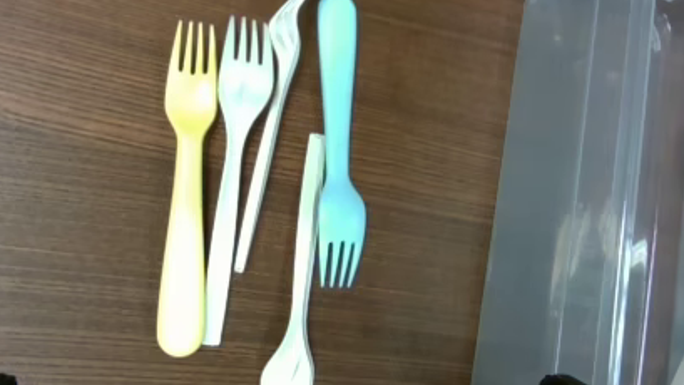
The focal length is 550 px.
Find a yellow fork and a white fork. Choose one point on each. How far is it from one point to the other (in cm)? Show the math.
Yellow fork: pixel (191, 74), depth ~ 27.1 cm
White fork: pixel (288, 375), depth ~ 26.3 cm
Gap across the image ~ 15.6 cm
Depth gap = 27.1 - 26.3 = 0.8 cm
Straight-line distance = sqrt(gap across the image**2 + depth gap**2) = sqrt(15.6**2 + 0.8**2) = 15.6 cm
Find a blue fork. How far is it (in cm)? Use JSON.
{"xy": [343, 215], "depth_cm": 27.4}
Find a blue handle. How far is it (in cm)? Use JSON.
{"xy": [336, 22], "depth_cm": 29.1}
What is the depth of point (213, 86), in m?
0.269
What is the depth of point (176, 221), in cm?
25.9
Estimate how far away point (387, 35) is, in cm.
30.6
